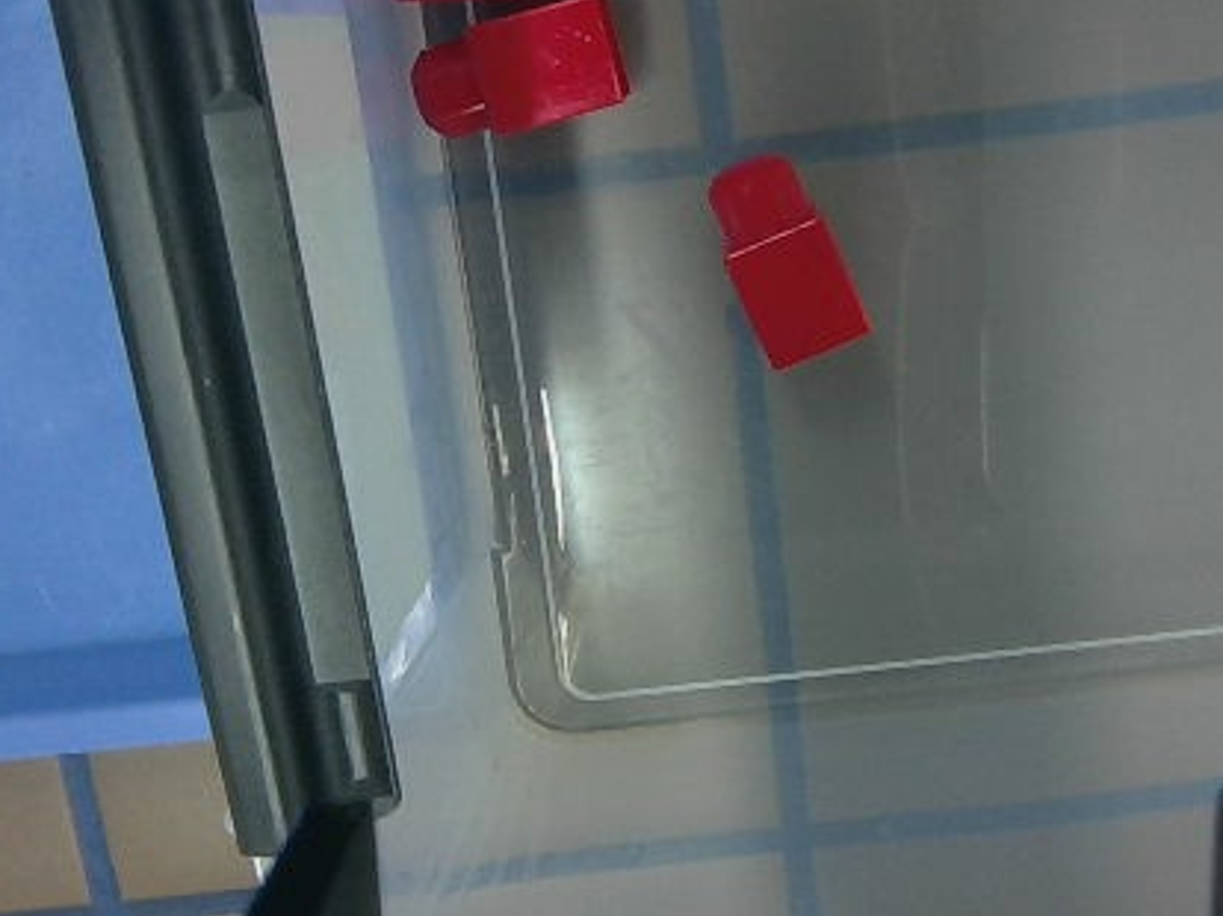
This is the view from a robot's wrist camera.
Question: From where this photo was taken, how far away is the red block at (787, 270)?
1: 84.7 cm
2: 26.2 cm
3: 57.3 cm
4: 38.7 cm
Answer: 4

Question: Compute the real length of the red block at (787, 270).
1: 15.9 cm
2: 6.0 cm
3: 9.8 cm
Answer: 2

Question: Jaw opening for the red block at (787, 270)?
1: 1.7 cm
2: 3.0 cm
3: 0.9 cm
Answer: 2

